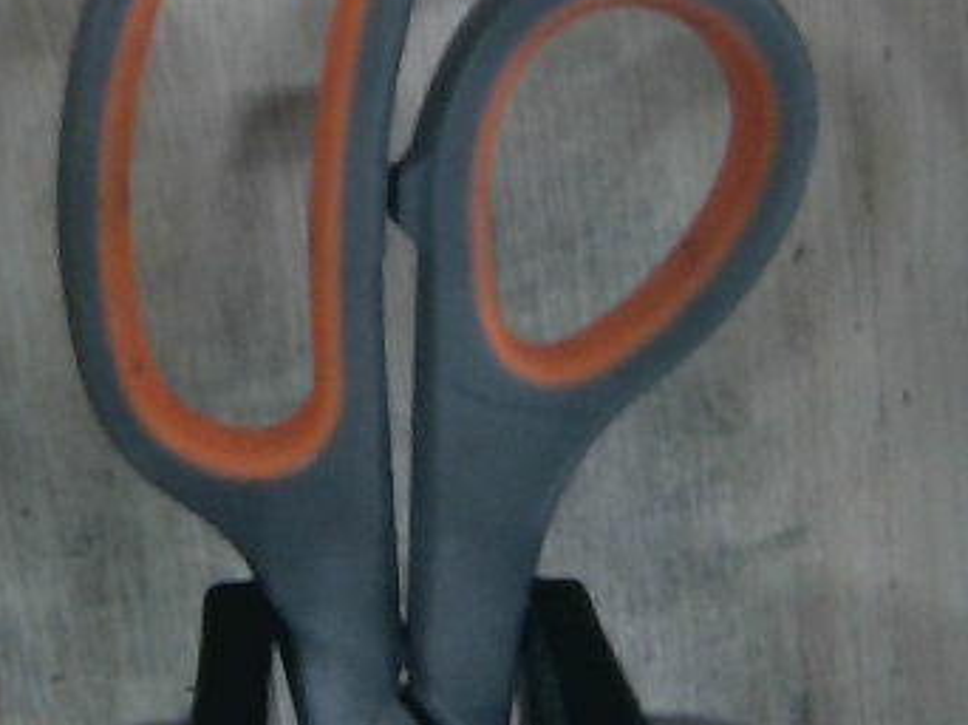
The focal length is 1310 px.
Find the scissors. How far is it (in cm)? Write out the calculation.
Location: (400, 698)
Opposite edges: (60, 172), (594, 434)
Size in the image = sqrt((594 - 60)^2 + (434 - 172)^2) = 595 px
Physical size ≈ 6.5 cm
Depth = focal length * physical size / size in the image = 1310 * 6.5 / 595 = 14.3 cm
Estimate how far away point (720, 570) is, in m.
0.19
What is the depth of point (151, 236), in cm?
17.0
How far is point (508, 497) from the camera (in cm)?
14.4
